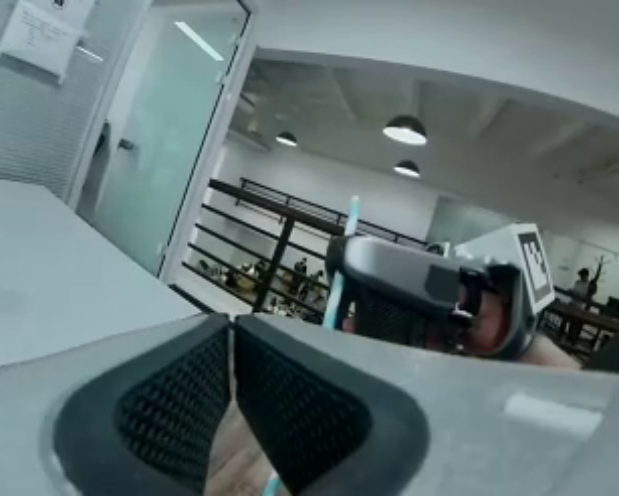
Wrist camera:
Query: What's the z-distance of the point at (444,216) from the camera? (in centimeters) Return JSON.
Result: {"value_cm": 615.3}
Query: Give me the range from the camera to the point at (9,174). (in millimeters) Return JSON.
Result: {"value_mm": 858}
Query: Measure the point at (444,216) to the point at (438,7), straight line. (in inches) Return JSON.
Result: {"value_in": 191.7}
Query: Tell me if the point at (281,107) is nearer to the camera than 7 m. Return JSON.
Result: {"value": true}
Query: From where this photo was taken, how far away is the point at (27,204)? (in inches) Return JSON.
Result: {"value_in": 29.4}
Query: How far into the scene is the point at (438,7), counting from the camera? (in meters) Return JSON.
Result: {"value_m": 1.713}
